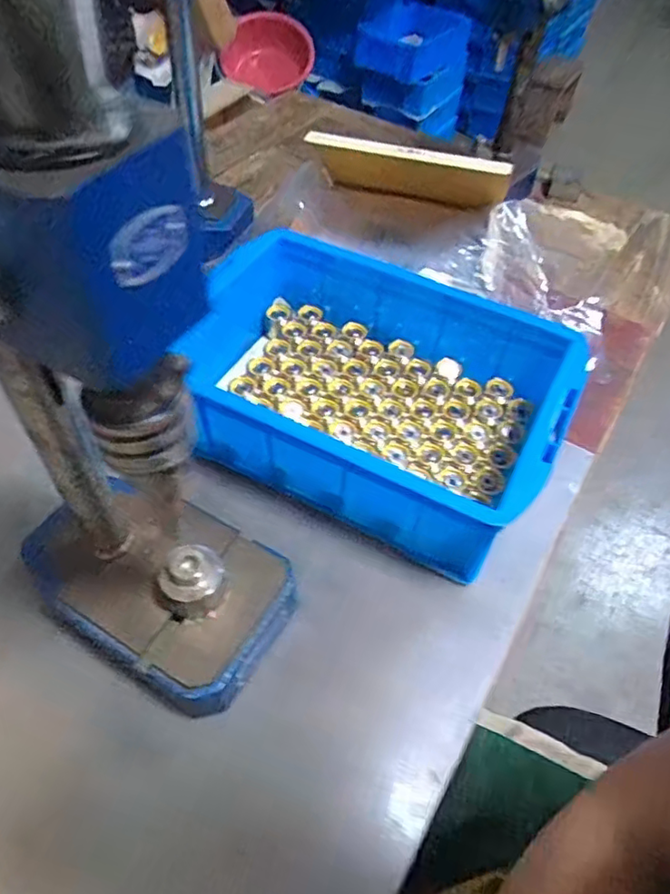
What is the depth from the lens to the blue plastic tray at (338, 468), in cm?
58.2
